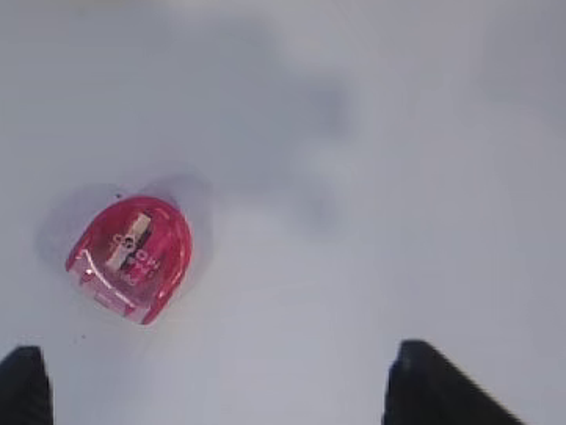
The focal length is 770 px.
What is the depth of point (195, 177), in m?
0.271
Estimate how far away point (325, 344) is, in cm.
27.3
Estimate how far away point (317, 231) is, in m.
0.271
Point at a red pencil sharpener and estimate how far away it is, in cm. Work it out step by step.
Pixel: (130, 257)
Edge pixels: (101, 304), (167, 205)
Apparent span = √((167 - 101)² + (304 - 205)²) = 119 px
Real span ≈ 4.0 cm
Depth = focal length · real span / apparent span = 770 · 4.0 / 119 = 25.9 cm
